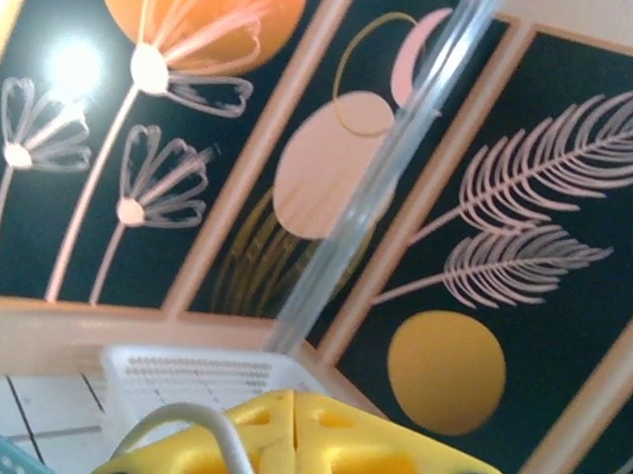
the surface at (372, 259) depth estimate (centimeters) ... 87.9
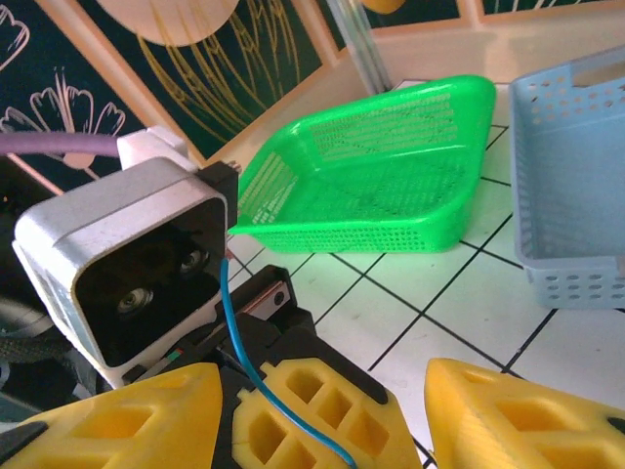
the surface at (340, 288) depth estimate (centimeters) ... 49.5
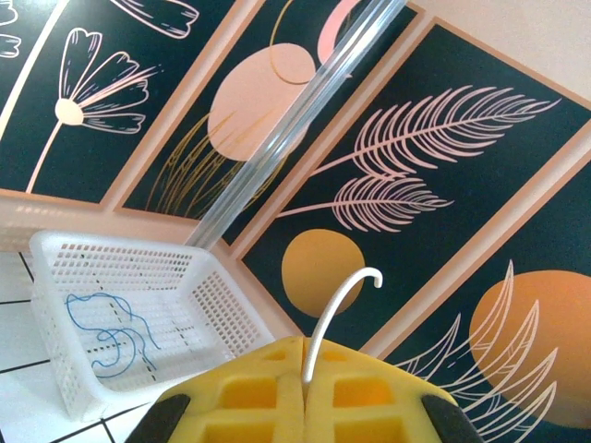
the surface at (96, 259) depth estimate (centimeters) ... 55.5
